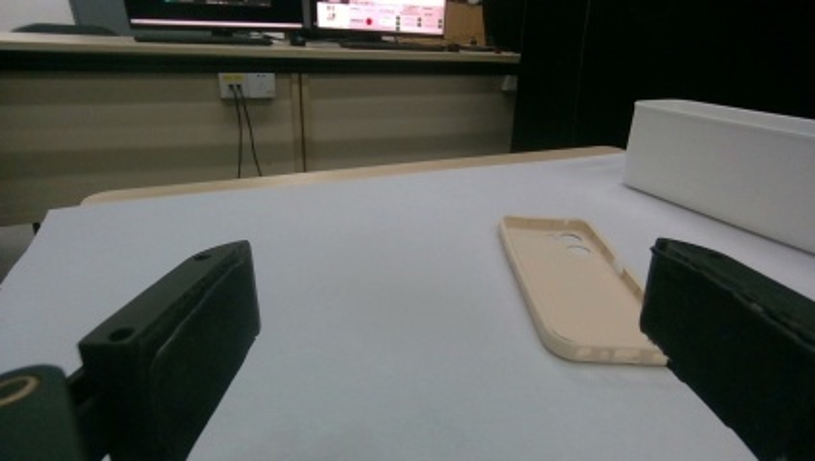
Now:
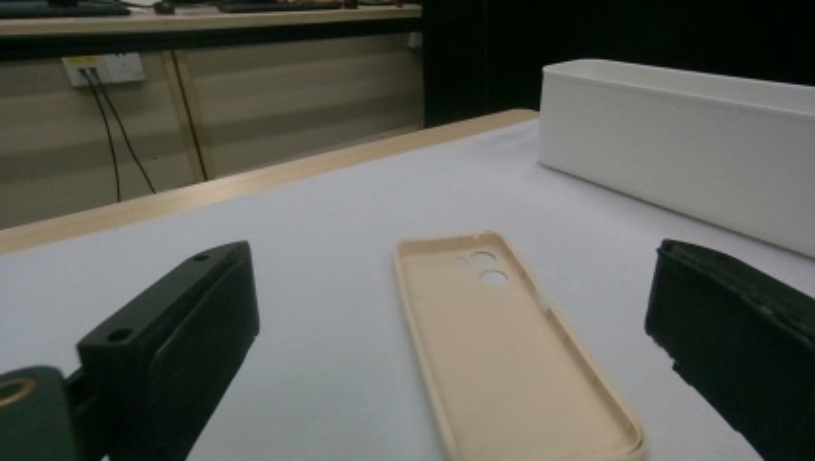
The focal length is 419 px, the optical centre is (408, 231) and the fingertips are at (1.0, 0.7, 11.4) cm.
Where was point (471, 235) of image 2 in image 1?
[563, 220]
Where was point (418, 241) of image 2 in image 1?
[519, 217]
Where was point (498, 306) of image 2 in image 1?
[582, 266]
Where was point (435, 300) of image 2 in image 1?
[532, 256]
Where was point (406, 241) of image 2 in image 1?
[510, 216]
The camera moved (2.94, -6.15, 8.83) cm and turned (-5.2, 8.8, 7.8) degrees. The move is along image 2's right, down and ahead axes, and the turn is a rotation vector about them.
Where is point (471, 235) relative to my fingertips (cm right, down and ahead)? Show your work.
In image 1: (563, 220)
Lens distortion: small
Corrected for the turn = (563, 220) rotated by (5.2, -8.8, -7.8) degrees = (489, 167)
Disparity in y = 167 - 235 = -68 px
Pixels from centre = 167 - 231 = -64 px
Depth = (focal length * move down - pixels from centre * move ahead) / disparity = (419 * (-6.15) - (-64) * 8.83) / (-68) = (-2576.85 - (-565.12)) / (-68) = -2011.73 / (-68) = 29.6 cm
Right of the camera = (x - centre x) * depth / focal length = (471 - 408) * 29.6 / 419 = 4.5 cm
Down from the camera = (y - centre y) * depth / focal length = (235 - 231) * 29.6 / 419 = 0.3 cm
Offset = (right, down, depth) - fingertips = (4.5, 0.3, 29.6) - (1.0, 0.7, 11.4) = (3.5, -0.4, 18.2) cm
Between the fingers? no
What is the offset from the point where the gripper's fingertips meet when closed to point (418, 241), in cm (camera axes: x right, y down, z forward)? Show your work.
In image 1: (519, 217)
Lens distortion: small
Corrected for the turn = (519, 217) rotated by (5.2, -8.8, -7.8) degrees = (448, 169)
Disparity in y = 169 - 241 = -72 px
Pixels from centre = 169 - 231 = -62 px
Depth = (focal length * move down - pixels from centre * move ahead) / disparity = (419 * (-6.15) - (-62) * 8.83) / (-72) = (-2576.85 - (-547.46)) / (-72) = -2029.39 / (-72) = 28.2 cm
Right of the camera = (x - centre x) * depth / focal length = (418 - 408) * 28.2 / 419 = 0.7 cm
Down from the camera = (y - centre y) * depth / focal length = (241 - 231) * 28.2 / 419 = 0.7 cm
Offset = (right, down, depth) - fingertips = (0.7, 0.7, 28.2) - (1.0, 0.7, 11.4) = (-0.3, 0.0, 16.8) cm
Between the fingers? no
